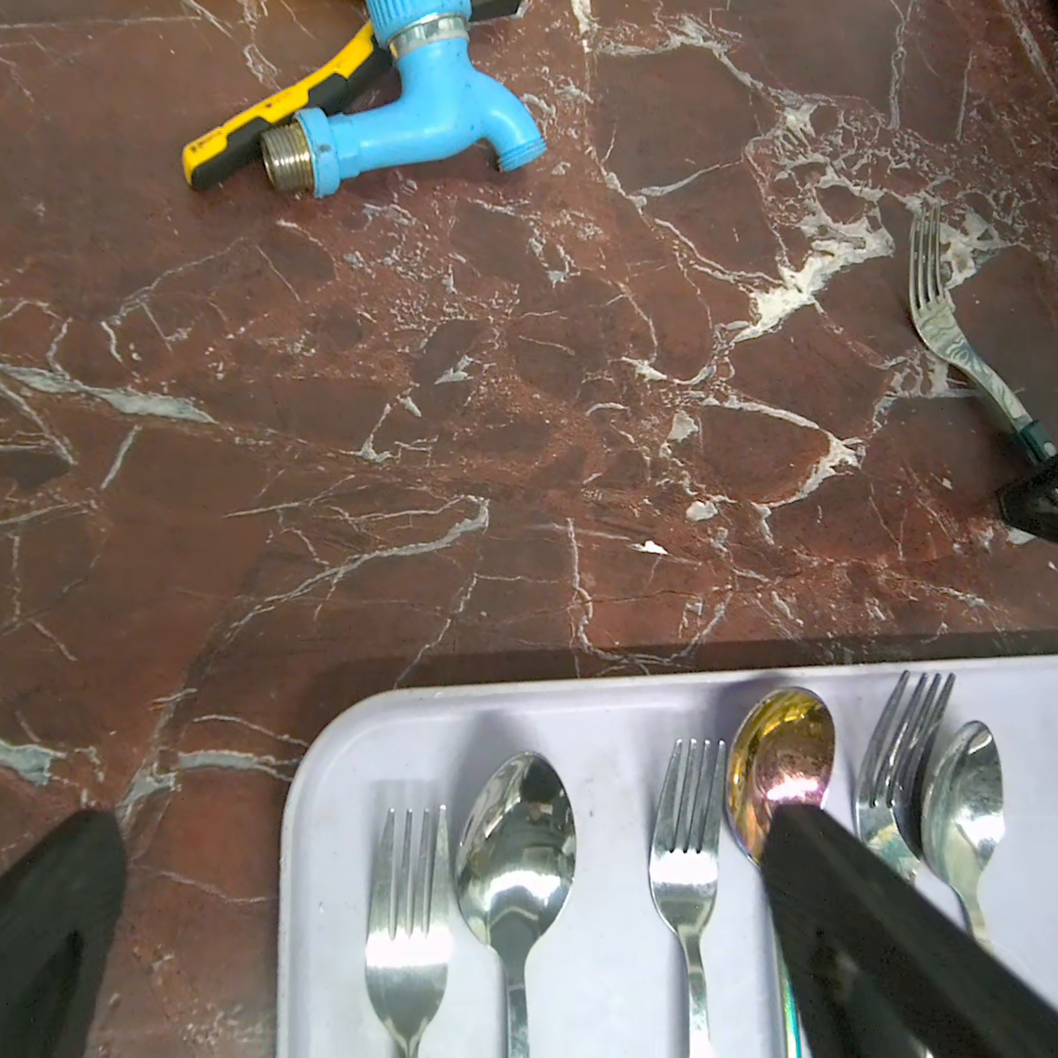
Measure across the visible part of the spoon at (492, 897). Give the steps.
Physical size ≈ 3.1 cm
Edge pixels: (457, 889), (557, 914)
Apparent size = √((557 - 457)² + (914 - 889)²) = 103 px
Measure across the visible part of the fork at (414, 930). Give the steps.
Physical size ≈ 2.4 cm
Edge pixels: (369, 930), (450, 931)
Apparent size = √((450 - 369)² + (931 - 930)²) = 81 px
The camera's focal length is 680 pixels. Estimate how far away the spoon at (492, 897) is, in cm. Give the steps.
Depth = focal length · physical size / apparent size = 680 · 3.1 / 103 = 20.5 cm
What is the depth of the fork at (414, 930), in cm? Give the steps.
Depth = focal length · physical size / apparent size = 680 · 2.4 / 81 = 20.1 cm
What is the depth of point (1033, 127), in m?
0.38
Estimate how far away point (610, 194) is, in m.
0.29
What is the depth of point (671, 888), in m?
0.21
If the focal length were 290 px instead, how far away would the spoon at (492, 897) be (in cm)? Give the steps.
Depth = focal length · physical size / apparent size = 290 · 3.1 / 103 = 8.7 cm
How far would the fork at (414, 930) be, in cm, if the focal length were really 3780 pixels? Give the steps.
Depth = focal length · physical size / apparent size = 3780 · 2.4 / 81 = 112.0 cm
